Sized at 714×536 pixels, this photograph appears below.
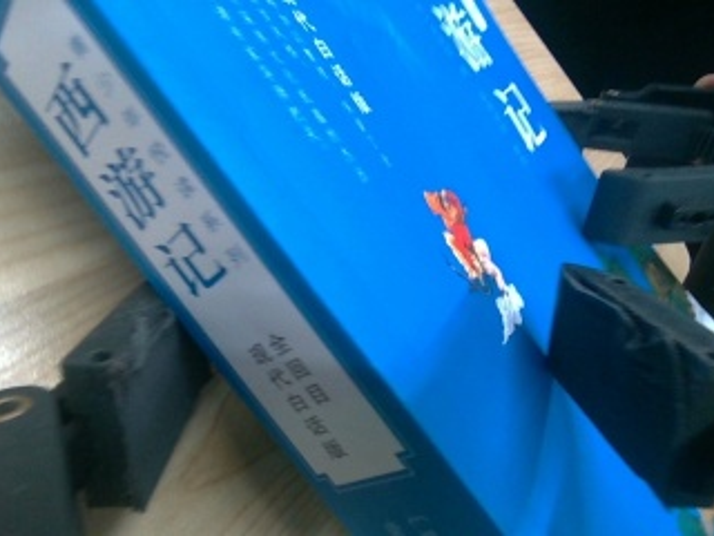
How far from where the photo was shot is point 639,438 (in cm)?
7.6

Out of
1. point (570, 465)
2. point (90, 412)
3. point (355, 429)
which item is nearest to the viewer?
point (90, 412)

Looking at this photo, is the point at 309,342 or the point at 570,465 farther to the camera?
the point at 570,465

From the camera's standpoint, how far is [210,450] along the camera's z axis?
9.8 cm

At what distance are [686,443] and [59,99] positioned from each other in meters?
0.104

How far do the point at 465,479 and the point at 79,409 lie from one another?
0.058 metres

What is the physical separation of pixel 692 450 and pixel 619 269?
0.110 metres

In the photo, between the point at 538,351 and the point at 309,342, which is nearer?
the point at 309,342

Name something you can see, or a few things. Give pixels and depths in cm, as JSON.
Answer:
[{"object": "cover", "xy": [355, 166], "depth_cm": 9.2}]

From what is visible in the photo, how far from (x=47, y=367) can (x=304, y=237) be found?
55 mm

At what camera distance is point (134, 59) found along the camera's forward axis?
0.216ft

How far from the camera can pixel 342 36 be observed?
108 millimetres

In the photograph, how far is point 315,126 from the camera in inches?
3.46

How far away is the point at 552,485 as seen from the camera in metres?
0.094

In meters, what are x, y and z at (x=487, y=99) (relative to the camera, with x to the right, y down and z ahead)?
(0.040, -0.052, 0.152)

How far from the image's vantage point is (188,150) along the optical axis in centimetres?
6.8

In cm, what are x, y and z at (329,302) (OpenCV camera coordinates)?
(-0.4, 0.5, 7.3)

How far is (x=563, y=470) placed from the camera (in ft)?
0.319
